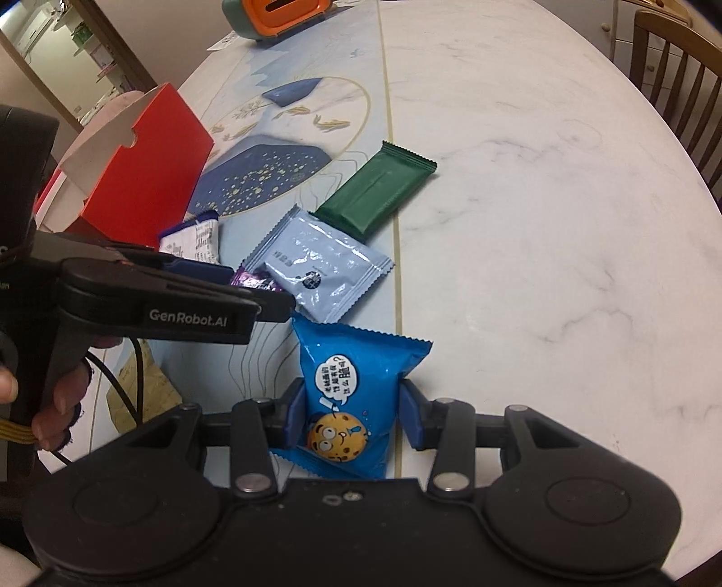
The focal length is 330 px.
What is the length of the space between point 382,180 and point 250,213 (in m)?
0.121

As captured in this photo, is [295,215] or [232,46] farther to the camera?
[232,46]

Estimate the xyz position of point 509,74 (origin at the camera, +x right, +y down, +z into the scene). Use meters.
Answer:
(0.166, -0.249, 0.267)

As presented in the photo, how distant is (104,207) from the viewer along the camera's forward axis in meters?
0.207

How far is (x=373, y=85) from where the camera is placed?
314 mm

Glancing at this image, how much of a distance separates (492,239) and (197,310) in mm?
172

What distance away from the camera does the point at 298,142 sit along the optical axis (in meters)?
0.300

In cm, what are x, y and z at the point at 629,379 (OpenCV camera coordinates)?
(15.2, 4.0, 13.6)

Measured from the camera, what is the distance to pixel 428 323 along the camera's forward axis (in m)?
0.188

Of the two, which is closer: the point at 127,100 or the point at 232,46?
the point at 232,46

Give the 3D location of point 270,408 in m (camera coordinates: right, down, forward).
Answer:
(-0.027, 0.032, 0.102)

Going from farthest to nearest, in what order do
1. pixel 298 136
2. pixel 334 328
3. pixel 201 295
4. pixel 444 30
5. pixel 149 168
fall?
pixel 444 30 → pixel 298 136 → pixel 149 168 → pixel 334 328 → pixel 201 295

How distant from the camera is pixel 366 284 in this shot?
7.93 inches

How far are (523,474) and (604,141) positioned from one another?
28.9 centimetres

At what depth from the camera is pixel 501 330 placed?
0.566 ft

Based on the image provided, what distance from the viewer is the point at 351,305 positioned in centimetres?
19.8

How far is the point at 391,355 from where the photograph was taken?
0.136 meters

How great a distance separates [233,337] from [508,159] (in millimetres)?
227

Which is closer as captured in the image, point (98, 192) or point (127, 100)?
point (98, 192)

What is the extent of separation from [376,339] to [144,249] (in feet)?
0.507

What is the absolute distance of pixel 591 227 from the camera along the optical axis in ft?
0.583

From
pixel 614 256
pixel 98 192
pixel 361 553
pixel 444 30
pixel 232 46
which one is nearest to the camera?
pixel 361 553
